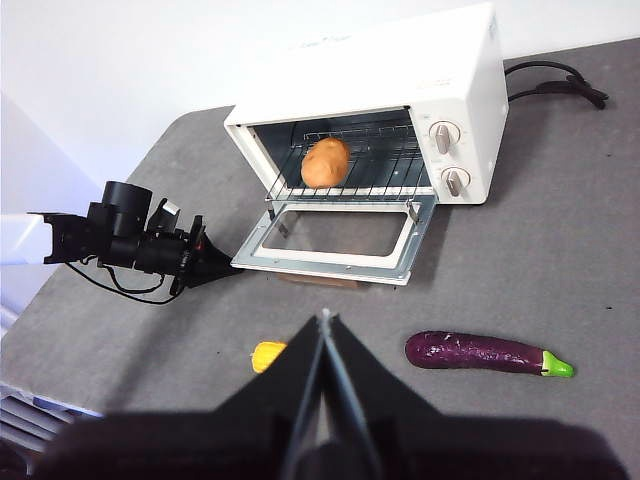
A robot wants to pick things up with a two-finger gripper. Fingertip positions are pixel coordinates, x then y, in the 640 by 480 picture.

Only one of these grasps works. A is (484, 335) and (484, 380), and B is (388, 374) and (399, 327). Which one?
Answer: A

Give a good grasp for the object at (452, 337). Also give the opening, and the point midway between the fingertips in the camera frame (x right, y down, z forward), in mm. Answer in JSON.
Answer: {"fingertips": [[470, 329], [480, 386]], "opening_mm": 69, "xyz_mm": [165, 132, 505]}

